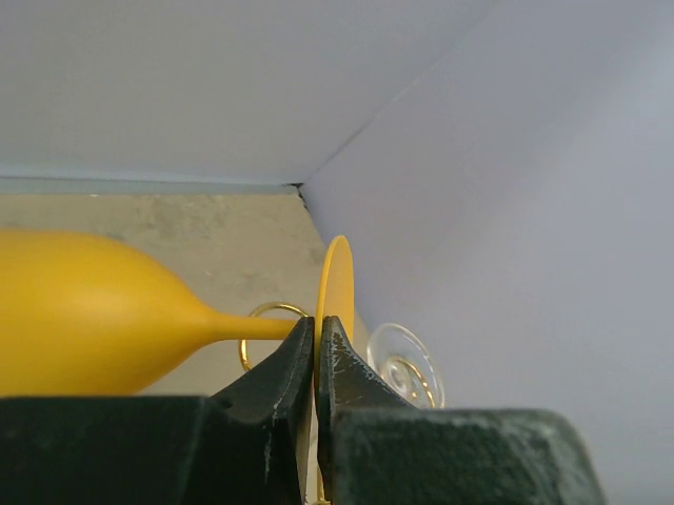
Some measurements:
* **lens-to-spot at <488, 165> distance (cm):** 68.6
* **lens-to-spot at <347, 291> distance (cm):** 18.1
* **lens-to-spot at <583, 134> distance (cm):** 60.3
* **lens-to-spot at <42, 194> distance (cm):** 50.3
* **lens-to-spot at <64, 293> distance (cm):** 12.3
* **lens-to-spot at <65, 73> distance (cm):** 41.4
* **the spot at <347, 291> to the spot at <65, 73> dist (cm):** 42.0
